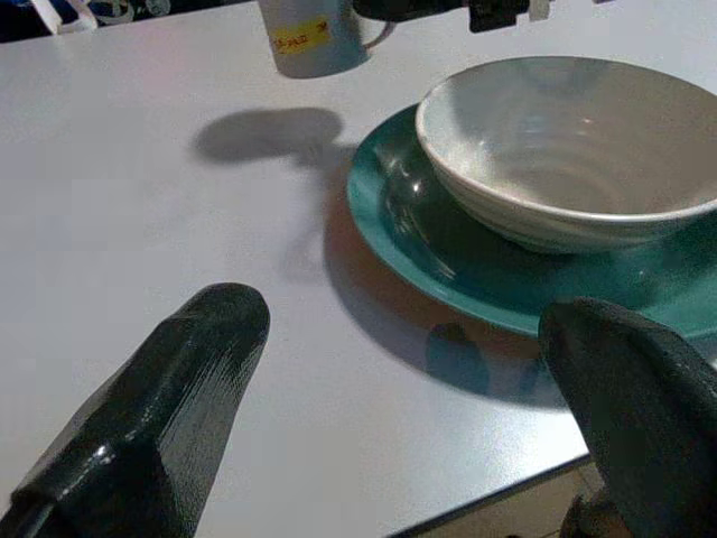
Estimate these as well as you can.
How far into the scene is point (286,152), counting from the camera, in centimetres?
34cm.
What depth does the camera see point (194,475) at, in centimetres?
7cm.
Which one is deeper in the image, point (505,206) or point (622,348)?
Point (505,206).
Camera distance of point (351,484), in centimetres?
18cm.
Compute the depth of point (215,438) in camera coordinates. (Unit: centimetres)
8cm.
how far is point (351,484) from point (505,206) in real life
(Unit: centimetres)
13cm.
